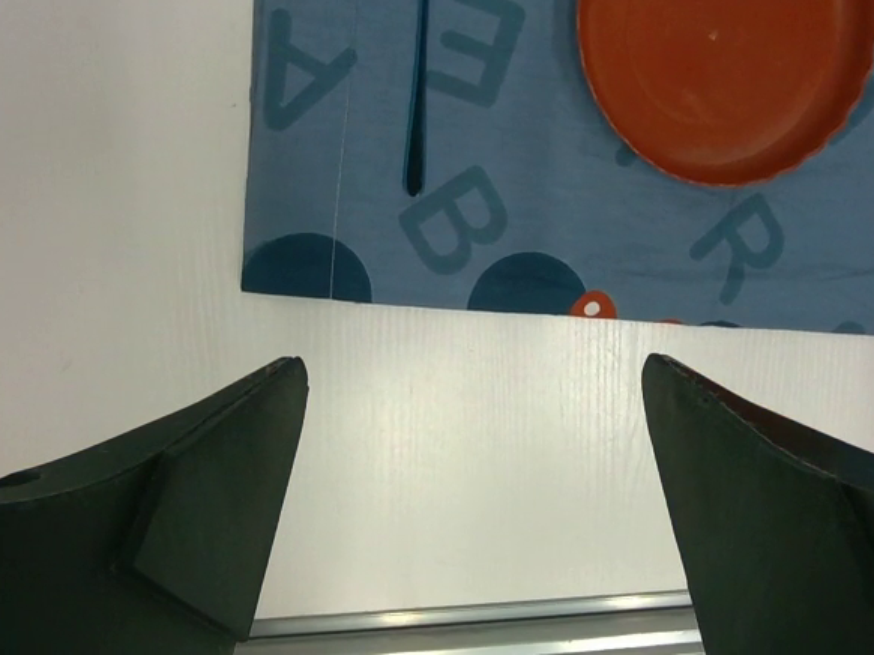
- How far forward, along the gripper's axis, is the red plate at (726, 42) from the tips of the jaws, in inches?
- Roughly 9.6 inches ahead of the tips.
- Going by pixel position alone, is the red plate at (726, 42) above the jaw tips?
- Yes.
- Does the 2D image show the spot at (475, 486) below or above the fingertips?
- In the 2D image, the spot at (475, 486) is below the fingertips.
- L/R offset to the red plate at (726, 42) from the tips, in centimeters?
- My estimate is 14.3 centimeters right.
